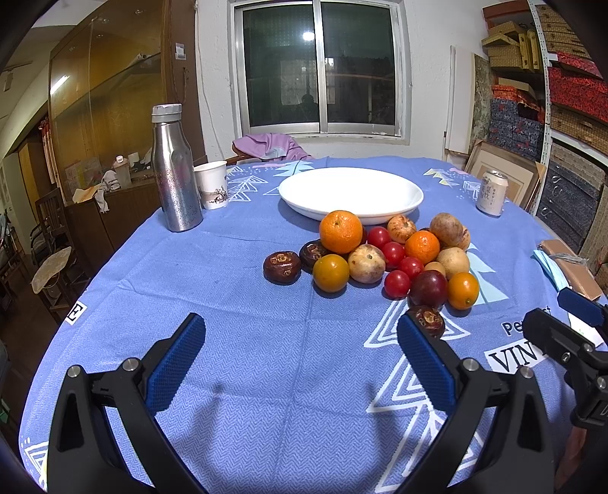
**Question:** What's the range from the camera to pixel (329, 421)? I need it in mm. Number only.
**Answer:** 125

**Question:** For this image, is the camera closer to pixel (358, 132) or not, when compared with pixel (367, 305)? (Y/N)
**Answer:** N

**Question:** Along the optical axis, what's the offset from pixel (136, 296) to pixel (382, 186)? I need it in mm. Number only.
**Answer:** 225

**Question:** Which of these two is further from the camera: pixel (114, 243), pixel (337, 229)?
**Answer:** pixel (114, 243)

**Question:** what's the real distance pixel (329, 421) to pixel (382, 186)
I need it in mm. Number only.
**Answer:** 437

**Question:** Distance of pixel (136, 296) relative to pixel (367, 305)? I need it in mm. Number only.
**Answer:** 261

